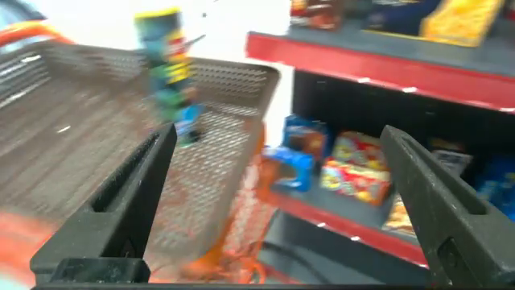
(1) depth from camera for the cracker box @ 362,182
Solution: 25.4 inches
(2) Okay, and how long is the cracker box @ 362,182?
Solution: 6.2 inches
